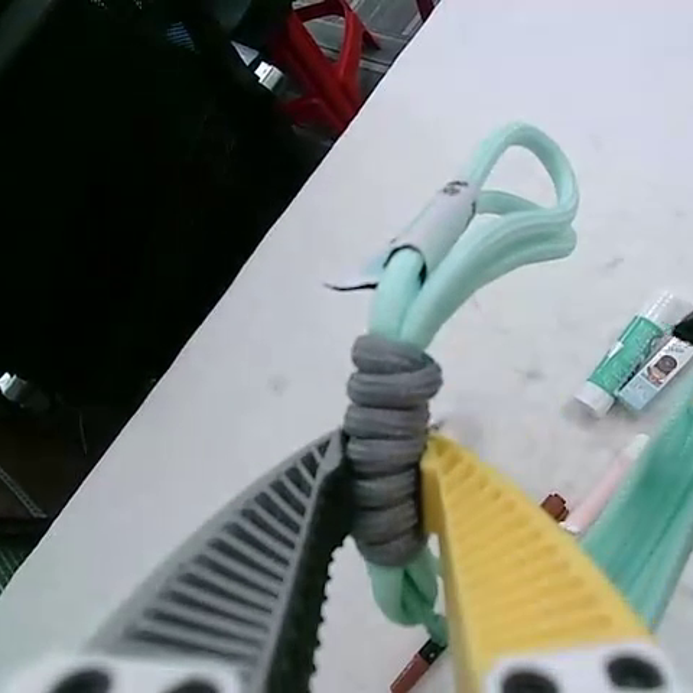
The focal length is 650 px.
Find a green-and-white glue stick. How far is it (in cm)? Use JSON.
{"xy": [667, 309], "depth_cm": 37.7}
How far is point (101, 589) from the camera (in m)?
0.47
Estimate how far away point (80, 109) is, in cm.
56.1
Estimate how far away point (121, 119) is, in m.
0.60
